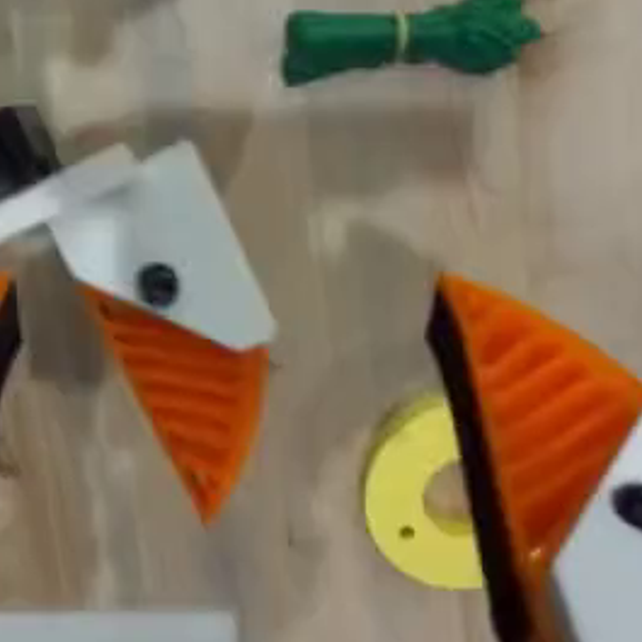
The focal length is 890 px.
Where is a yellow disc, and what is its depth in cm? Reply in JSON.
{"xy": [425, 543], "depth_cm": 40.0}
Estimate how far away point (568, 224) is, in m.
0.390
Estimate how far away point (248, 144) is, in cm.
38.5
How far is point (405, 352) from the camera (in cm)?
40.1
